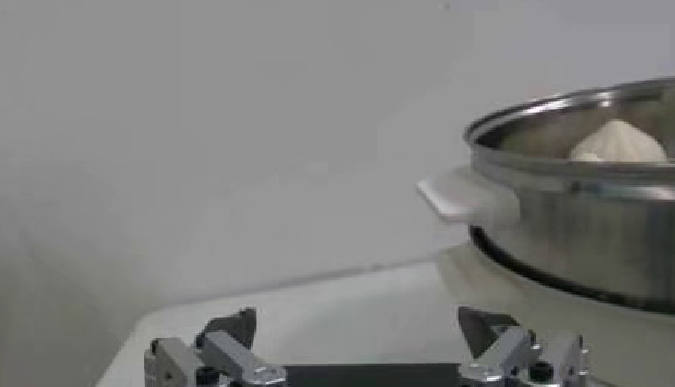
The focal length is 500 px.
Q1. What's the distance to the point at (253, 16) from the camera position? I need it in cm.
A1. 60.5 centimetres.

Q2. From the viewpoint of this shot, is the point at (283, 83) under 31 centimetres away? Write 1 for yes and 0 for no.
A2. 0

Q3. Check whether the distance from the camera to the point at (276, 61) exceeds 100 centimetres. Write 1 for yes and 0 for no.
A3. 0

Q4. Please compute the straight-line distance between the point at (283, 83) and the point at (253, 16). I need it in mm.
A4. 87 millimetres.

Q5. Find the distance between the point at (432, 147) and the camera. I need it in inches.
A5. 25.8 inches.

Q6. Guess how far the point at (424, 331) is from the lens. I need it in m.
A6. 0.530 metres.

